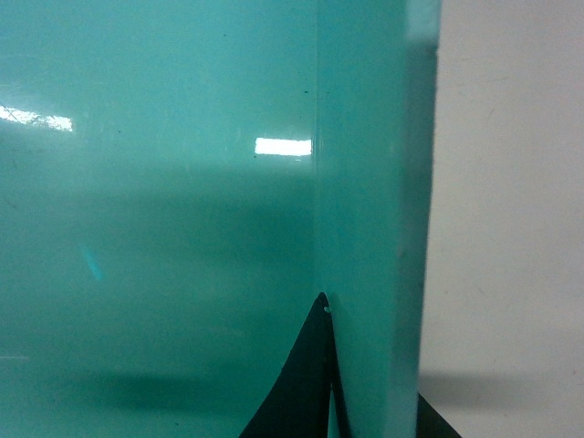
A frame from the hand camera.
1. distance camera the wall at column 374, row 229
(A) 11.1cm
(B) 31.1cm
(C) 6.7cm
(D) 18.6cm
C
2. Need to know the nearer one: the surface at column 168, row 391 or the surface at column 249, row 104.
(A) the surface at column 249, row 104
(B) the surface at column 168, row 391
A
3. Please report the distance between the lens and the surface at column 536, row 359.
(A) 21.3cm
(B) 14.1cm
B
4. If I'm looking through this camera, how far away is the surface at column 312, row 163?
(A) 12.9cm
(B) 6.1cm
A
5. Need depth of the surface at column 446, row 379 from the camera.
(A) 14.2cm
(B) 7.6cm
A
6. If you stretched a string from the surface at column 497, row 229 straight to the wall at column 374, row 229, how long would it be?
(A) 6.1cm
(B) 4.1cm
(C) 2.7cm
(D) 9.2cm
D
